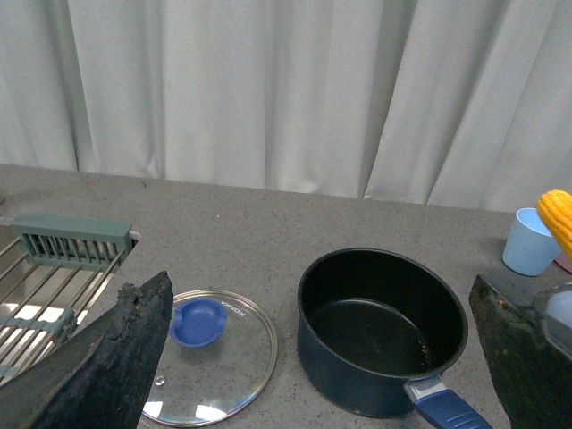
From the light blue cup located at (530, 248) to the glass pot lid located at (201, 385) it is 488 millimetres.
